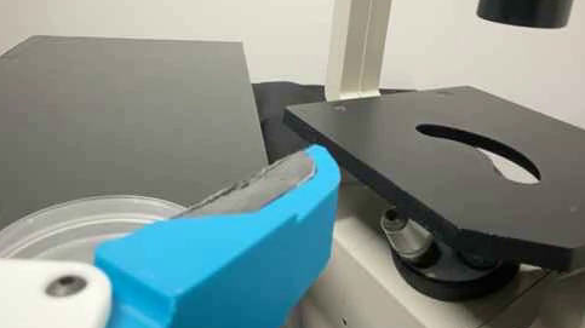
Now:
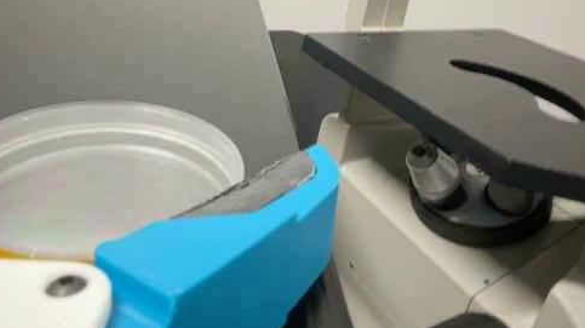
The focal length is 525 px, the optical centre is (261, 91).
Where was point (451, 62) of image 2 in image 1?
[418, 127]
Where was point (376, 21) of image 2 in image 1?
[352, 86]
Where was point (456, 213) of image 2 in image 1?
[432, 270]
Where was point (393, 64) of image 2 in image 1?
[365, 133]
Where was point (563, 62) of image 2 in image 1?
[525, 118]
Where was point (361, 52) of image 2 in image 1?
[336, 122]
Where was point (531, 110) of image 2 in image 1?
[486, 174]
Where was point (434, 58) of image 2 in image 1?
[402, 125]
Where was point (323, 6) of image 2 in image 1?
[317, 56]
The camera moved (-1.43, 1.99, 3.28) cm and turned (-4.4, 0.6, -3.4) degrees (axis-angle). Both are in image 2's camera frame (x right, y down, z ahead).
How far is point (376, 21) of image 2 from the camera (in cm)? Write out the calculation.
In image 1: (352, 86)
Lens distortion: small
With the camera's turn undone = (352, 86) rotated by (4.4, -0.6, 3.4) degrees = (348, 51)
Disparity in y = 51 - 21 = 30 px
Pixels from centre = 51 - 91 = -40 px
Depth = (focal length * move down - pixels from centre * move ahead) / disparity = (525 * 1.99 - (-40) * 3.28) / 30 = (1044.75 - (-131.2)) / 30 = 1175.95 / 30 = 39.2 cm
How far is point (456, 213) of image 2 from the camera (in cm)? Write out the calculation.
In image 1: (432, 270)
Lens distortion: small
With the camera's turn undone = (432, 270) rotated by (4.4, -0.6, 3.4) degrees = (413, 235)
Disparity in x = 413 - 456 = -43 px
Pixels from centre = 413 - 261 = 152 px
Depth = (focal length * move right - pixels from centre * move ahead) / disparity = (525 * (-1.43) - 152 * 3.28) / (-43) = (-750.75 - 498.56) / (-43) = -1249.31 / (-43) = 29.1 cm
